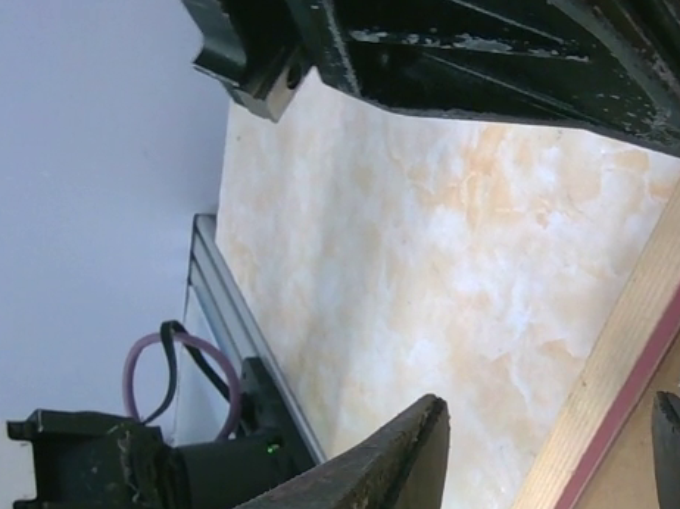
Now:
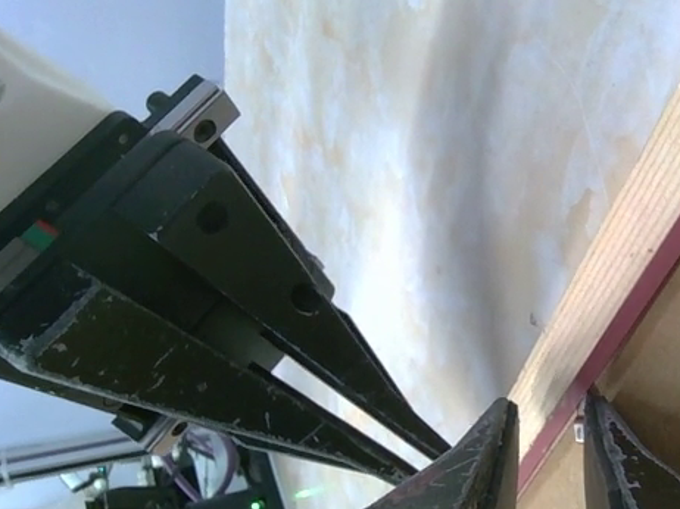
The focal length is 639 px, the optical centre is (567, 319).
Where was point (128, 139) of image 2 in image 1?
moved
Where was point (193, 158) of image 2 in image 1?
moved
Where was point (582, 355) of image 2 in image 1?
moved
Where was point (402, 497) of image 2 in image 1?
on the gripper
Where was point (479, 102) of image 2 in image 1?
out of view
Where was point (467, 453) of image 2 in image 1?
on the gripper
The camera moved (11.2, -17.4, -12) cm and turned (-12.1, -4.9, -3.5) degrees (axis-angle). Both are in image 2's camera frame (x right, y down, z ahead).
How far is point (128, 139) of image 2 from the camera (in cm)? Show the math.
In image 1: it moved, so can't triangulate
Depth by eye ≈ 13.9 cm
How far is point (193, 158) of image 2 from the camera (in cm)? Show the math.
In image 1: it moved, so can't triangulate
Depth by eye ≈ 13.5 cm
